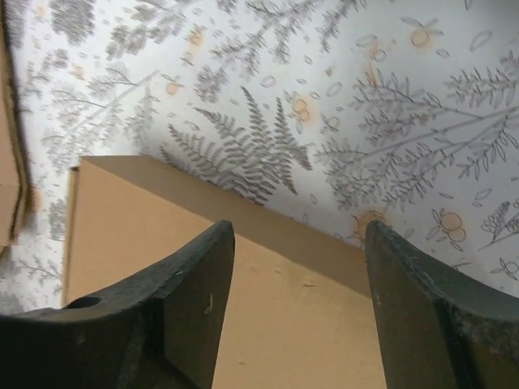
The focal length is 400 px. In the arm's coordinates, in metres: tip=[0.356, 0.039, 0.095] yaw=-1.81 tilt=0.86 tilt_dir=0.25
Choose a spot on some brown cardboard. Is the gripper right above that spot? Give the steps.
Brown cardboard: pixel (298, 339)
Going straight down, the gripper lands at: (377, 190)
Error right in the image ≈ -0.016 m
Error up in the image ≈ -0.064 m
Image right, in the arm's axes = (cos(yaw), sin(yaw)) = (cos(-1.81), sin(-1.81)) = (-0.237, -0.972)
Image up, in the arm's axes = (-sin(yaw), cos(yaw)) = (0.972, -0.237)
Move = error right · image right + error up · image up = -0.016 · (-0.237, -0.972) + (-0.064) · (0.972, -0.237) = (-0.058, 0.031) m
Goal = tip + move = (0.356, 0.039) + (-0.058, 0.031) = (0.298, 0.070) m
Length of the move = √((-0.058)² + 0.031²) = 0.066 m
Lined up (within 0.02 m)? 0.066 ≥ 0.02, so no
